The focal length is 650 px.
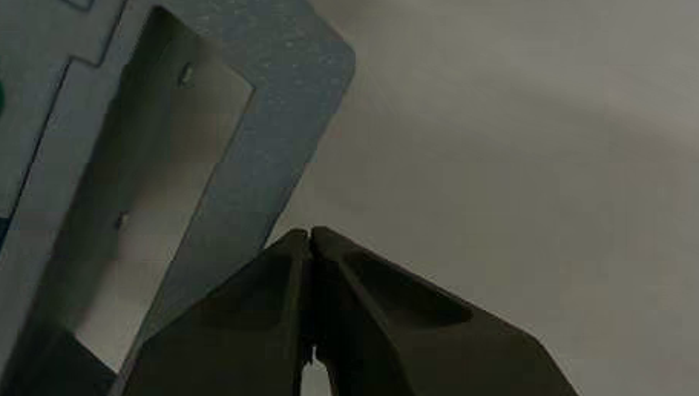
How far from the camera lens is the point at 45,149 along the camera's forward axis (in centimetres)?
12.9

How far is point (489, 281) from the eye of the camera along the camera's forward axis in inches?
8.67

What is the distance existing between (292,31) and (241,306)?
0.05m

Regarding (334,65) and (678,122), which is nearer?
(334,65)

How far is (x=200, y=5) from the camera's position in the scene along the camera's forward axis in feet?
0.39

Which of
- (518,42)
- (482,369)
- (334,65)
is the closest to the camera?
(482,369)

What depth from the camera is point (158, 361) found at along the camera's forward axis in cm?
7.9

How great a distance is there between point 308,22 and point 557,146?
11.2 centimetres

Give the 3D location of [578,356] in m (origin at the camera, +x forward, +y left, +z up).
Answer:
(0.230, -0.074, -0.051)

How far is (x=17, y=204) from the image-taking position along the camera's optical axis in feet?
0.44

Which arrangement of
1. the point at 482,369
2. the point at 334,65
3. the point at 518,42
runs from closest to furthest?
the point at 482,369 → the point at 334,65 → the point at 518,42

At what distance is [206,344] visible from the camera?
0.279 feet

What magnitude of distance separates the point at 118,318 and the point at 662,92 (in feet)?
0.62

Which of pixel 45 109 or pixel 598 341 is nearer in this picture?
pixel 45 109

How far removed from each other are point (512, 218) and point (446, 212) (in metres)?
0.02

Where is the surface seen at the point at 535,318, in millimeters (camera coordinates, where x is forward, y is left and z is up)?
(225, -60, -38)

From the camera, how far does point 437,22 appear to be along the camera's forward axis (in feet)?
0.63

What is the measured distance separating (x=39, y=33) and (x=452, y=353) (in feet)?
0.32

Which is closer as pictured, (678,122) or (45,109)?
(45,109)

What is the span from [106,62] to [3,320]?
0.213 feet

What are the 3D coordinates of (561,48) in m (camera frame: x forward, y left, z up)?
(0.194, -0.061, 0.044)

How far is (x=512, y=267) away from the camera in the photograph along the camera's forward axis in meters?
0.22

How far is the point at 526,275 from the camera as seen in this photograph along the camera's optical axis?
0.22 metres
